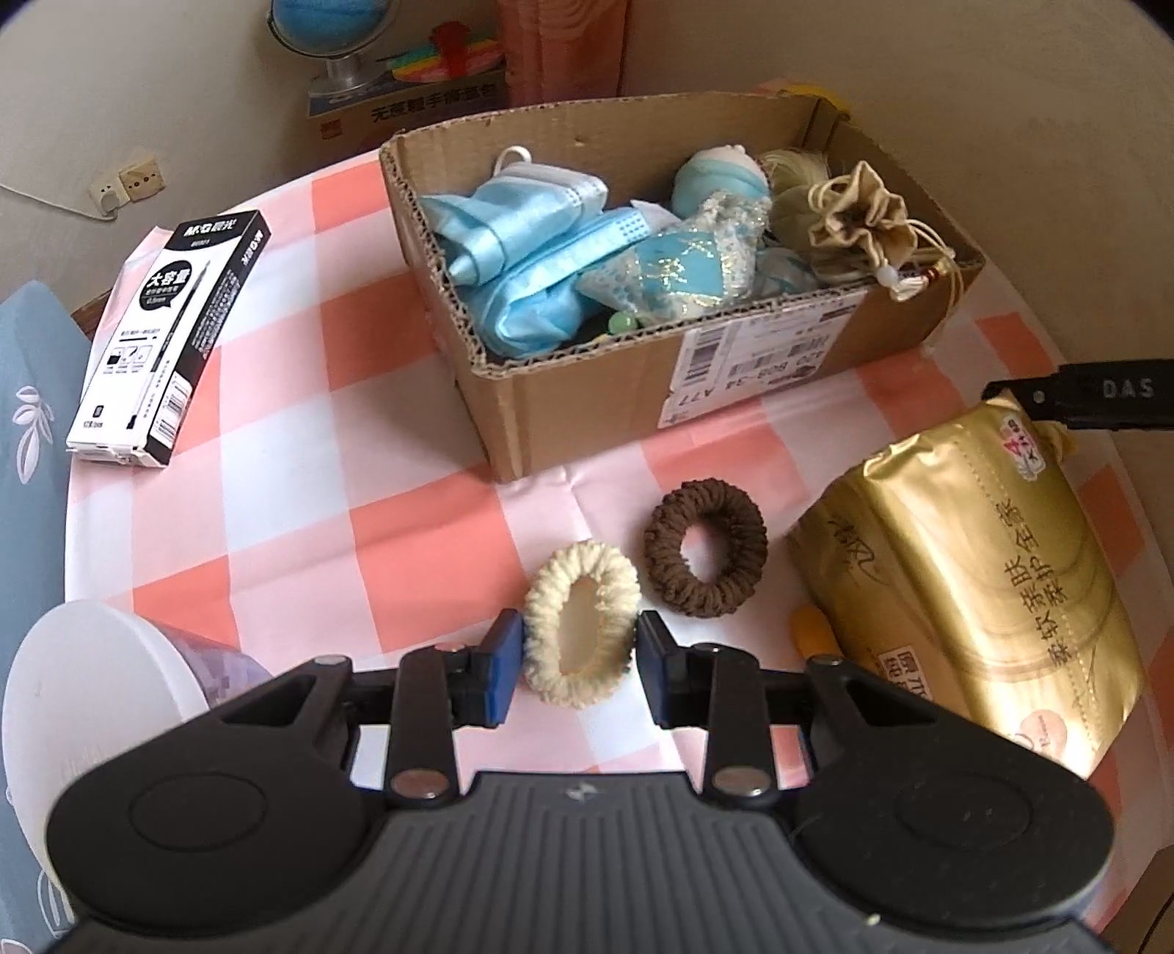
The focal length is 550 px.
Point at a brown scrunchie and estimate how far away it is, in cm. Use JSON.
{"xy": [745, 529], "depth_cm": 17.7}
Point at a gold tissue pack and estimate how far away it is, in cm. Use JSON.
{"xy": [969, 588], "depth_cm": 12.1}
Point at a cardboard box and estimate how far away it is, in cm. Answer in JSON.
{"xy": [588, 412], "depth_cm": 16.2}
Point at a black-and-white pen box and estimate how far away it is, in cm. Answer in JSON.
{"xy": [169, 338], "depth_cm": 19.8}
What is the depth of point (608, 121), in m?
0.203
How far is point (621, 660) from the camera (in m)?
0.139
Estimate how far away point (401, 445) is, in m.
0.200
